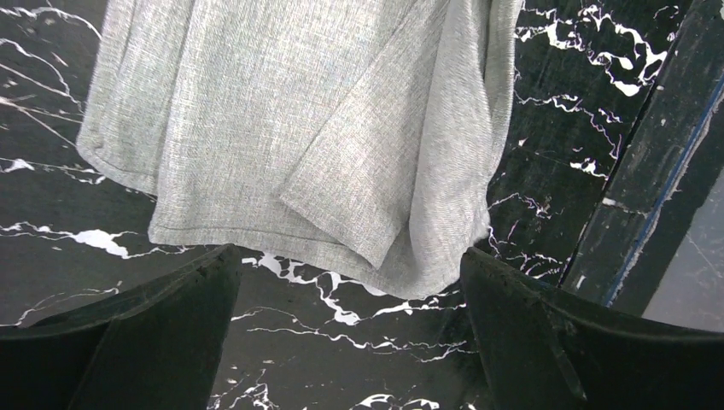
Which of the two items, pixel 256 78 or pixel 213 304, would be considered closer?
pixel 213 304

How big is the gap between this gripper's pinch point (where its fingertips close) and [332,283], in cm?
11.4

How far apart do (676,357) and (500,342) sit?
63 mm

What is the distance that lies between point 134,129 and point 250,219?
0.253 ft

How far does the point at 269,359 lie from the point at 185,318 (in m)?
0.180

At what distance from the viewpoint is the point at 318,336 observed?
0.268 m

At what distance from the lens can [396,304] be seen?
0.916ft

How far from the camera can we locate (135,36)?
16.9cm

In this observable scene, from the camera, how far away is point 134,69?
0.562 ft

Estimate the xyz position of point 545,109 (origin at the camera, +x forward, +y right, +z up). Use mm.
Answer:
(263, 137, 71)

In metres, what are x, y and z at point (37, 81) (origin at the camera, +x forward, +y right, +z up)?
(0.176, -0.154, 0.061)

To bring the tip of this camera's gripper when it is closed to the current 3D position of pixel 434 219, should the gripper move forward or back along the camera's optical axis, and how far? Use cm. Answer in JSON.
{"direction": "forward", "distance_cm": 6.0}

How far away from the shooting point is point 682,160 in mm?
319

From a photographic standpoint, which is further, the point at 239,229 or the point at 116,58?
the point at 239,229

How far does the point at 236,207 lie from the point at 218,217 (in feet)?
0.040

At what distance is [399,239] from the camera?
0.241 metres

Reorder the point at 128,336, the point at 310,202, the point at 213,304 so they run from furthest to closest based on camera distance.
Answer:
the point at 310,202
the point at 213,304
the point at 128,336

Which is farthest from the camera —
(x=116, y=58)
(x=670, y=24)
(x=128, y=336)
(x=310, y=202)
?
(x=670, y=24)

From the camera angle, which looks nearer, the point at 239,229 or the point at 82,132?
the point at 82,132

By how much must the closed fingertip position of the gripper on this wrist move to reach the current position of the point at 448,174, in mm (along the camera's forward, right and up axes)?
(55, 54, 36)

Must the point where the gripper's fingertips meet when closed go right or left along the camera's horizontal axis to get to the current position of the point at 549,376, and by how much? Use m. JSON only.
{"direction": "right", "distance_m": 0.046}

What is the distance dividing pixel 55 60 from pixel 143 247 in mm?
104

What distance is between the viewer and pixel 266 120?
0.686 ft

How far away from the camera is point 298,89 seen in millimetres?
209

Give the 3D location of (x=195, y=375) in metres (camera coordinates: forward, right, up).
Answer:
(0.107, -0.047, -0.049)

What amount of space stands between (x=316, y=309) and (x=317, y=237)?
0.183 ft

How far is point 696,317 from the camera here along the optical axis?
40.4 centimetres
